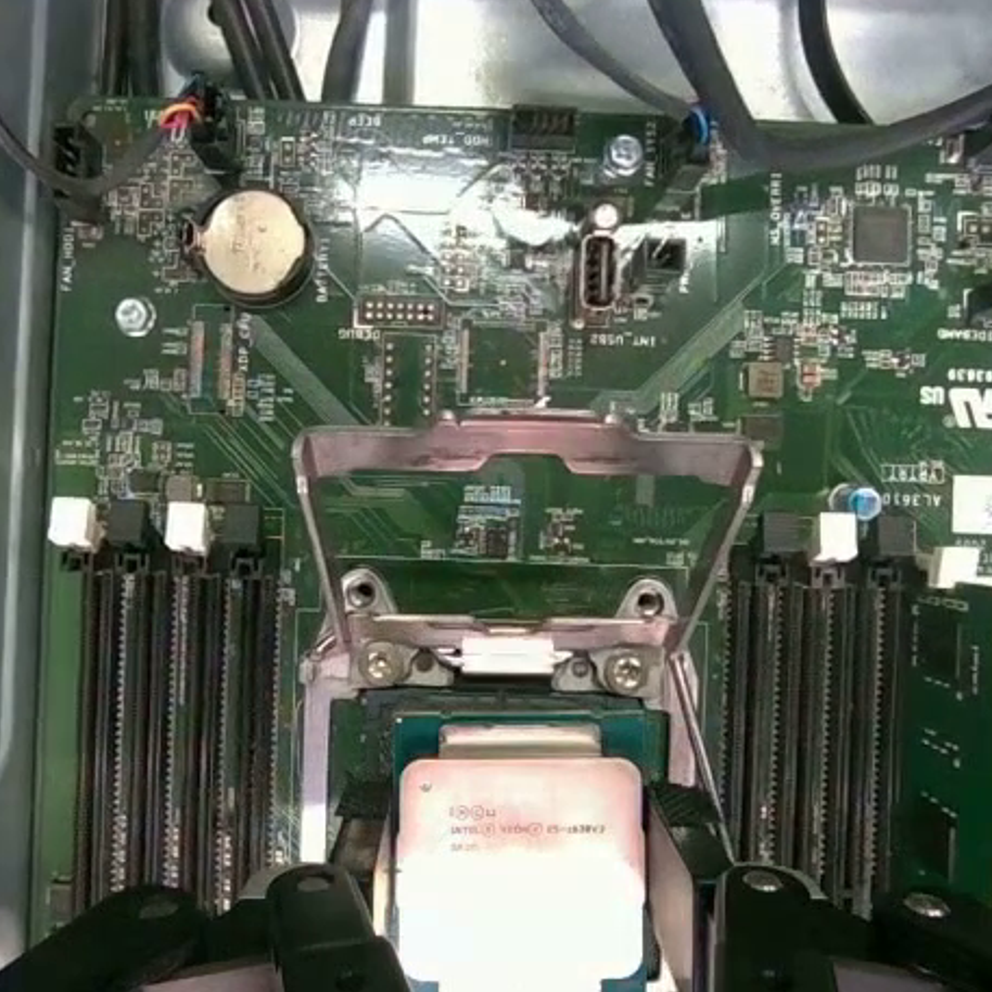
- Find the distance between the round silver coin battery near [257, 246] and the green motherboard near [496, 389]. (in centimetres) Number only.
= 5.3
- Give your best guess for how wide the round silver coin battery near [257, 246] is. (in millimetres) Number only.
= 23
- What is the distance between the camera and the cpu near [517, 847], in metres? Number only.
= 0.149
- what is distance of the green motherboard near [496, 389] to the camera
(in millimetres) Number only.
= 170
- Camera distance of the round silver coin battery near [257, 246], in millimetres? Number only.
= 164
